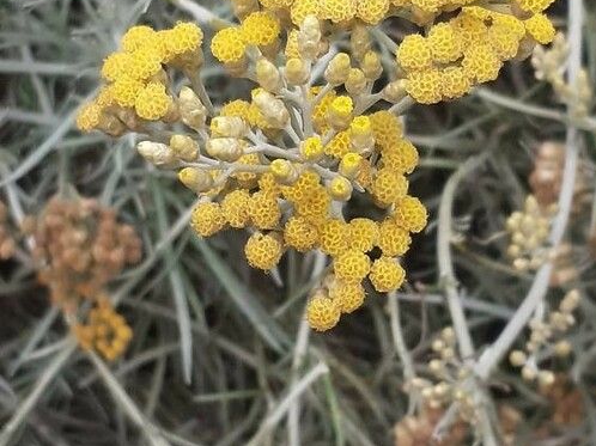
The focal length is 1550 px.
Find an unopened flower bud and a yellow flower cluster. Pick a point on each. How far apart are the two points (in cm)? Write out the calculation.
Unopened flower bud: at (309, 37), depth: about 13.3 cm
Yellow flower cluster: at (292, 157), depth: about 13.8 cm
Offset across the image: about 1.1 cm
Depth offset = 13.8 - 13.3 = 0.5 cm
Distance = sqrt(offset across the image^2 + depth offset^2) = sqrt(1.1^2 + 0.5^2) = 1.2 cm
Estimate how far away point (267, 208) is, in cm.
13.9
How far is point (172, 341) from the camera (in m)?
0.221
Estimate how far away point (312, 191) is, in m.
0.139
